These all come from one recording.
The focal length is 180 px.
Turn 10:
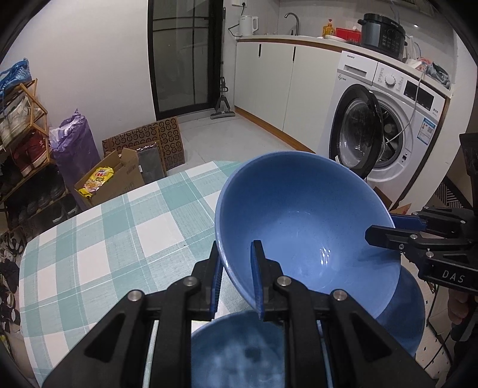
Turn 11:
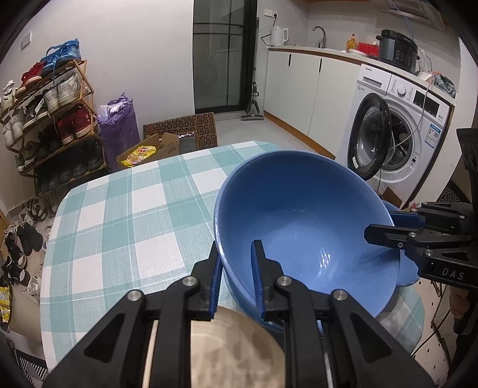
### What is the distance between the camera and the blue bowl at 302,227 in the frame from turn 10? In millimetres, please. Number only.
204

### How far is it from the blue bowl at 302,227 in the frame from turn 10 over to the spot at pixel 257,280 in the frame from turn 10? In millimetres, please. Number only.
138

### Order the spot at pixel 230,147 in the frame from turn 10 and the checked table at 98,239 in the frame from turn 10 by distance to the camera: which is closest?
checked table at 98,239 in the frame from turn 10

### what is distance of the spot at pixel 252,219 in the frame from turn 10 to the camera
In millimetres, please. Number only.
183

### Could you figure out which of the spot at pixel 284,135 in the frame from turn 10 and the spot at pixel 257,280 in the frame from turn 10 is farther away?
spot at pixel 284,135 in the frame from turn 10

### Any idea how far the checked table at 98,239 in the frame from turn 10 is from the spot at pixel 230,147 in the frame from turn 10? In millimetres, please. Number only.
1164

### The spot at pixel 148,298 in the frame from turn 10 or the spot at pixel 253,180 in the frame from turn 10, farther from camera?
spot at pixel 253,180 in the frame from turn 10

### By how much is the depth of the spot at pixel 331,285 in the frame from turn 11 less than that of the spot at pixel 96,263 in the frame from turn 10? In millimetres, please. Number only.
81

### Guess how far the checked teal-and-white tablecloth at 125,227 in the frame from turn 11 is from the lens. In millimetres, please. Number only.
293

